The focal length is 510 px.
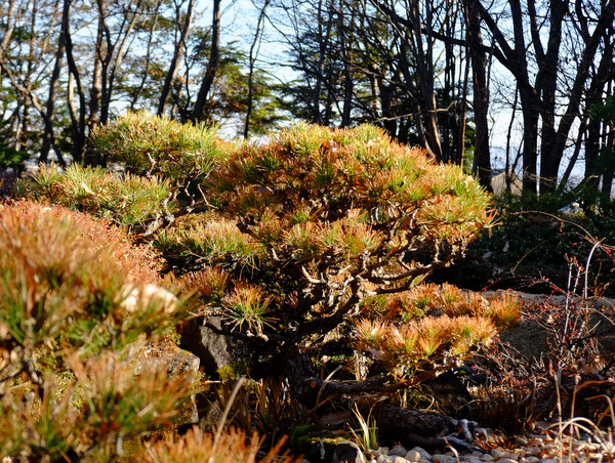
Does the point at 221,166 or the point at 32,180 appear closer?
the point at 221,166

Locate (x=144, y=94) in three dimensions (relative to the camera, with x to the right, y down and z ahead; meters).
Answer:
(-5.67, -4.74, 17.52)

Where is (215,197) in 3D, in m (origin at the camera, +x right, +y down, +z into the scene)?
(-0.69, -0.26, 3.82)

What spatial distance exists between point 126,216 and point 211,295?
111cm

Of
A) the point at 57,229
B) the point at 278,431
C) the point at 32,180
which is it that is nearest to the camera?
the point at 57,229

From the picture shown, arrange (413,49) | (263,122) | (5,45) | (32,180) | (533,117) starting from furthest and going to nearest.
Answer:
(263,122), (5,45), (533,117), (413,49), (32,180)

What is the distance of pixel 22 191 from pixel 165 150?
3.83 ft

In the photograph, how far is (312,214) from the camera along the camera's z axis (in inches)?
125

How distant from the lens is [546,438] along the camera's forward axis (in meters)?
2.66

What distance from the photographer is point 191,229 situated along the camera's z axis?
3.17 metres

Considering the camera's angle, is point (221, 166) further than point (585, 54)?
No

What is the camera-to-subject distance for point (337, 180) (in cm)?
283

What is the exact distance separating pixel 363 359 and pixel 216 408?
103 centimetres

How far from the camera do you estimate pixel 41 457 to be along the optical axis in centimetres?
107

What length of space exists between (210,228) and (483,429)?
1937 millimetres

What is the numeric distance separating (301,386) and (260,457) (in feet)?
2.39

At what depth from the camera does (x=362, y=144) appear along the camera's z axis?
271 centimetres

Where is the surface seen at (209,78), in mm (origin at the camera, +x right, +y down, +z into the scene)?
(-2240, -3506, 11562)

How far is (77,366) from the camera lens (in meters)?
0.92

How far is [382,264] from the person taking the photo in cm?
306

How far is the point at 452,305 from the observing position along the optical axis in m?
3.15

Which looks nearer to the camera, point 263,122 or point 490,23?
point 490,23

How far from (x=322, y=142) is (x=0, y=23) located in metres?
14.9
